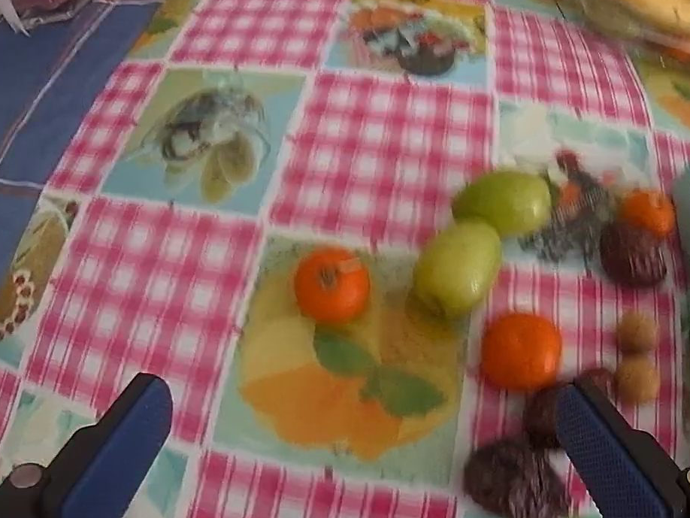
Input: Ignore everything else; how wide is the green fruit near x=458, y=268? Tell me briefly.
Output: I'd say 35 mm.
